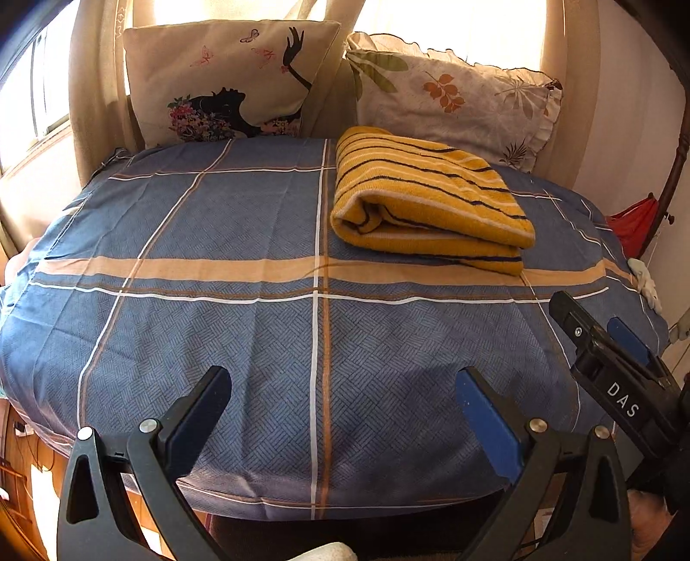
Q1. How much farther off is the surface at (233, 207) than the surface at (481, 434)?
Options: 5.0 in | 7.6 in
A1. 7.6 in

Q2. Guess how far the surface at (487, 105) is from the lens.
Options: 28.7 in | 7.3 in | 14.4 in | 3.7 in
A2. 14.4 in

Q3. I'd like the distance from the camera to the surface at (349, 437).
Options: 2.8 in | 5.0 in
A3. 5.0 in

Q4. For this image, is the camera closer to the surface at (308, 90) or not, when compared with the surface at (472, 324)?
Options: No | Yes
A4. No

Q5. how far away is the surface at (481, 434) from the surface at (172, 327)
Options: 4.0 in | 7.7 in
A5. 7.7 in

Q6. So how far away from us is the surface at (172, 327) in this picture?
Options: 10.5 in | 6.4 in
A6. 6.4 in

Q7. Give an estimate of the distance between the surface at (233, 207) and the surface at (349, 437).
Options: 6.1 in | 27.5 in | 16.6 in | 10.1 in
A7. 10.1 in

